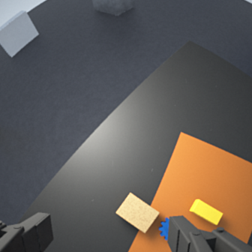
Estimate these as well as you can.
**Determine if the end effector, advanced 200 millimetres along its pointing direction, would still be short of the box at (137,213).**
Yes

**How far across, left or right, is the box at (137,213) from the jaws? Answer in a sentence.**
The sideways correction needed to align the end effector with the box at (137,213) is 39 millimetres right.

